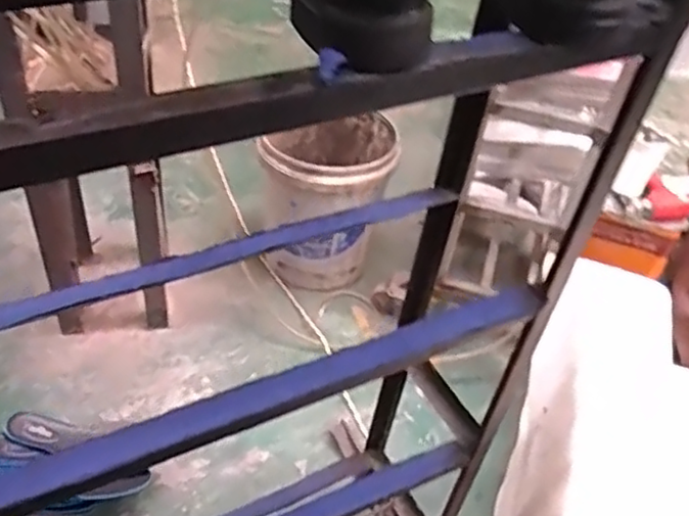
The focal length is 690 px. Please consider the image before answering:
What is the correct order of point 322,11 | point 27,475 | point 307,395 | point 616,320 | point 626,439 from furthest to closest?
point 616,320 → point 626,439 → point 307,395 → point 27,475 → point 322,11

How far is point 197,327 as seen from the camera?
1.549 meters

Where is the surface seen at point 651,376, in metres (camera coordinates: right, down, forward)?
(0.519, 0.200, 1.184)

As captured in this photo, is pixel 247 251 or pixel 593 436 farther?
pixel 593 436

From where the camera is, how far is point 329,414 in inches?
53.99

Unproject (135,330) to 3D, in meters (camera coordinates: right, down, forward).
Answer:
(-0.455, 0.158, 1.485)

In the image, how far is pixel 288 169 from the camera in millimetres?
1463

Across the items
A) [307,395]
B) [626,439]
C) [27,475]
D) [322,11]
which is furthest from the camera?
[626,439]

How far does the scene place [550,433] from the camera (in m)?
1.133

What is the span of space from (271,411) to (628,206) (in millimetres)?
1085

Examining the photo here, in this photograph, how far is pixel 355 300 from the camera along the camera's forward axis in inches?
64.11

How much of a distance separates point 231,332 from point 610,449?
86.1 cm

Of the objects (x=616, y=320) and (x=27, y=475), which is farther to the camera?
(x=616, y=320)

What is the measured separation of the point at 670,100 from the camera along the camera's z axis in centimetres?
247.7

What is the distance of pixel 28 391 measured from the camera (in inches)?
54.79

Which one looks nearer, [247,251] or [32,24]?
[247,251]

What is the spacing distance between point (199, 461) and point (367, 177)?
657 mm

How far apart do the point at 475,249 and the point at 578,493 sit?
2.845 ft

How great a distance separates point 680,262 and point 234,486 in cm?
107.0

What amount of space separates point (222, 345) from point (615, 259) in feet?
2.934

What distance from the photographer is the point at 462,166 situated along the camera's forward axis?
79.6 cm

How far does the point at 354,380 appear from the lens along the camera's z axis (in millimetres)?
632

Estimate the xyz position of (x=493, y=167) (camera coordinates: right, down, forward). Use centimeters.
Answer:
(30.8, -18.9, 143.8)
